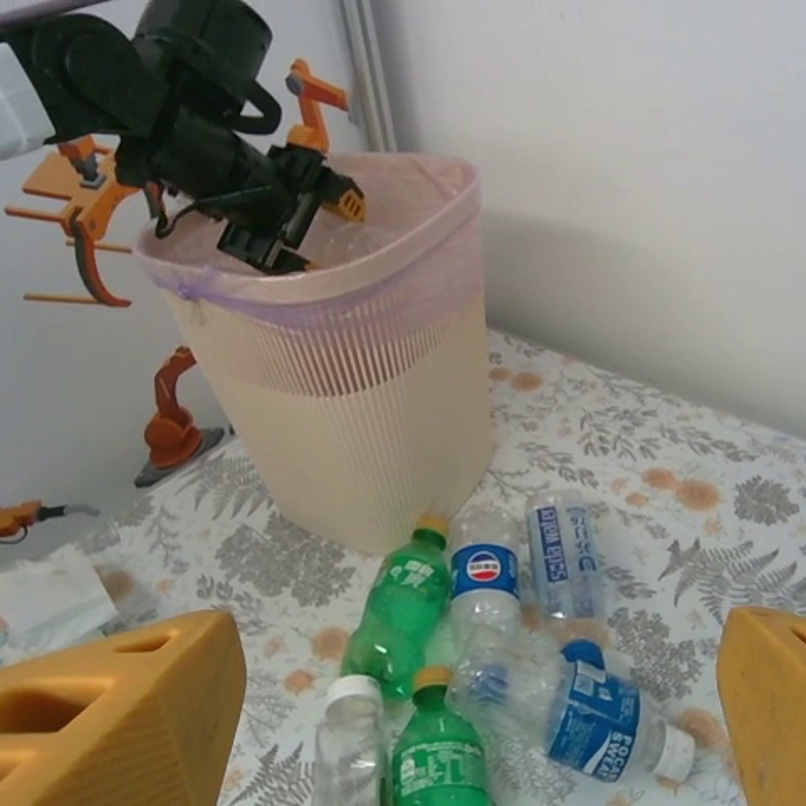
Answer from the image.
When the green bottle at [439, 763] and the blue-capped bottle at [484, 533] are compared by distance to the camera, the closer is the green bottle.
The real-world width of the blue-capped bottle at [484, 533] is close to 0.052 metres.
